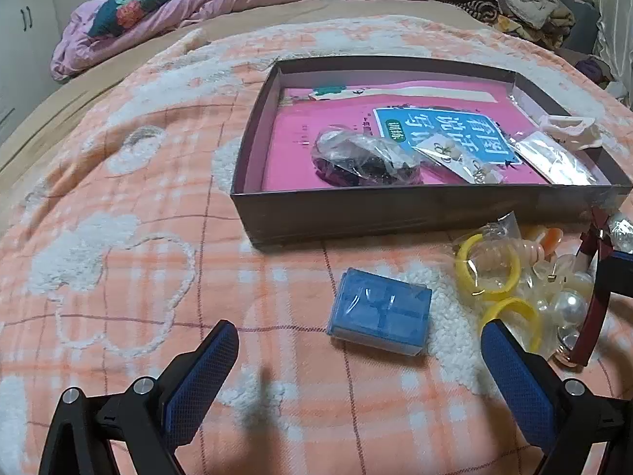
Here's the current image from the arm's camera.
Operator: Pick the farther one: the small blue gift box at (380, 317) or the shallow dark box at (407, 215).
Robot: shallow dark box
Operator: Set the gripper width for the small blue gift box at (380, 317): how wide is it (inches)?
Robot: 1.7
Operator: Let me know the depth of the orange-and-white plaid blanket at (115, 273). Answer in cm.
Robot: 14.9
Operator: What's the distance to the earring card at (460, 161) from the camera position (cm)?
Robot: 20.5
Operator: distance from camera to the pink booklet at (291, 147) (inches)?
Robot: 9.1
